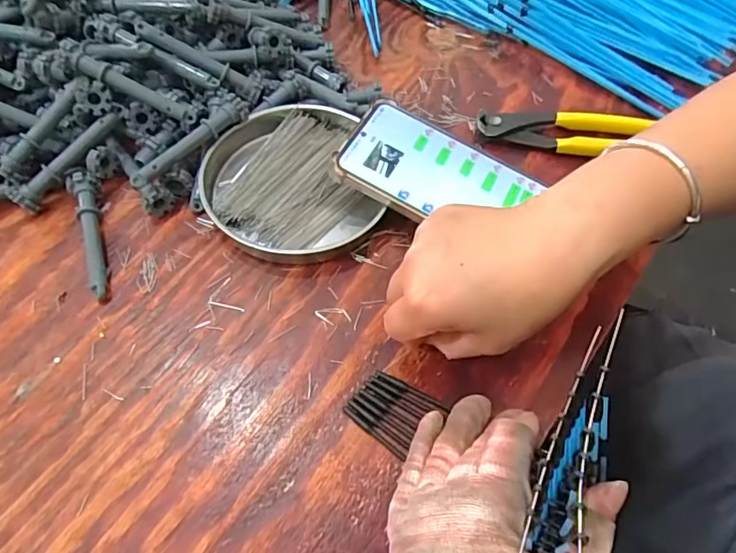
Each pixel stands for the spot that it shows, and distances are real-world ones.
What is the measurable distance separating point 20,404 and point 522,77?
0.44 meters

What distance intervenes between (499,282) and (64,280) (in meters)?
0.28

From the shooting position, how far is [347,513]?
27.5cm

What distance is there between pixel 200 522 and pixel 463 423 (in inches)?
5.69

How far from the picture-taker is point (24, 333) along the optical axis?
1.067ft

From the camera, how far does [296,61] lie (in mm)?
423

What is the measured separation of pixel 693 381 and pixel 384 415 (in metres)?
0.29

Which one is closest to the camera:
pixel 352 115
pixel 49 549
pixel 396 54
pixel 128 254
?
pixel 49 549

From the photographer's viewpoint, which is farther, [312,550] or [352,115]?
[352,115]

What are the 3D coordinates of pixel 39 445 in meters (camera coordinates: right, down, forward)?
(-0.179, 0.092, 0.290)

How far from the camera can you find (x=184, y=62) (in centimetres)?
39.0

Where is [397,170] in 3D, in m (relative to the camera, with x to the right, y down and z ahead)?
(0.020, -0.072, 0.358)

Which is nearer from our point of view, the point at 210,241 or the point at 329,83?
the point at 210,241

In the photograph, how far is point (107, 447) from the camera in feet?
0.95

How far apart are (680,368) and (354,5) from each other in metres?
0.42

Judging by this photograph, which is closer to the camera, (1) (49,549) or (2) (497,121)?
(1) (49,549)

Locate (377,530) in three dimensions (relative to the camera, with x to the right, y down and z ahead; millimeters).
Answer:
(5, 130, 272)

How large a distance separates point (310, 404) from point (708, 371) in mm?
341

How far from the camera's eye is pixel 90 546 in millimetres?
264

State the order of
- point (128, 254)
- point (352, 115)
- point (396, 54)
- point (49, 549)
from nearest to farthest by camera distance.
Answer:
1. point (49, 549)
2. point (128, 254)
3. point (352, 115)
4. point (396, 54)

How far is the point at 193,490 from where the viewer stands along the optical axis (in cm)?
27.9

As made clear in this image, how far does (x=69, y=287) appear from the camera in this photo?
0.34m

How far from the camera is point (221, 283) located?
0.34m
